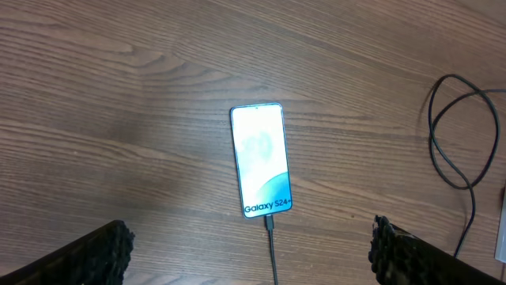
In the gripper's forward direction, the gap from the tips to the phone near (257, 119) measures 26.7 cm.
The left-right offset of the phone with respect to the end effector is 0.5 cm to the right.
